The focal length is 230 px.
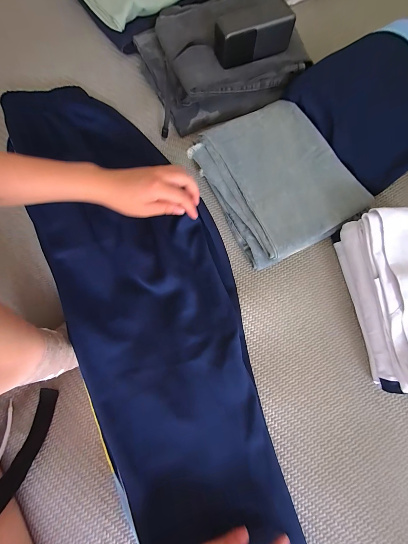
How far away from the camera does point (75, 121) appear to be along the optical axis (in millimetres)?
421

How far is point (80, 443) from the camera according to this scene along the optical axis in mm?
348

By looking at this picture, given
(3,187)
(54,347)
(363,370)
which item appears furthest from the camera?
(363,370)

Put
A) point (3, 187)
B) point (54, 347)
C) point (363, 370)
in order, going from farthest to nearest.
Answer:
point (363, 370) > point (54, 347) > point (3, 187)

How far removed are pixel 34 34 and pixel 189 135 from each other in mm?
701

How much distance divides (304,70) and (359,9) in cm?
39.7

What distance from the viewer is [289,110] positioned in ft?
1.355

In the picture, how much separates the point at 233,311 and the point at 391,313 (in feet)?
0.701

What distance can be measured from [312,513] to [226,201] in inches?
18.71

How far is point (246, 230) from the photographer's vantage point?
15.32 inches

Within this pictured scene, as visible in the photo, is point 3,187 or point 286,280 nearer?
point 3,187

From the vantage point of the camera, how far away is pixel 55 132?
0.424m

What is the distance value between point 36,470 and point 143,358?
22.1cm

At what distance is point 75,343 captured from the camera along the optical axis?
368 millimetres

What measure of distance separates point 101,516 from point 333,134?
2.303 feet

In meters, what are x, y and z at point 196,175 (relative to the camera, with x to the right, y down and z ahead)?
(-0.014, -0.178, 0.433)

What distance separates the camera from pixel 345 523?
31.8 cm

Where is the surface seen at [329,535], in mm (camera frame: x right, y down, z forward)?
(170, 355, 316)

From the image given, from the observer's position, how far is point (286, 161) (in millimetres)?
406

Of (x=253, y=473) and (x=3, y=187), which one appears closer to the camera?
(x=3, y=187)

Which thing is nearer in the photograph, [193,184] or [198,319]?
[193,184]

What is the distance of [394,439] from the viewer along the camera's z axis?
34.6cm

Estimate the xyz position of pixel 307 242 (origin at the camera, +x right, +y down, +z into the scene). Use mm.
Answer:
(172, -49, 388)
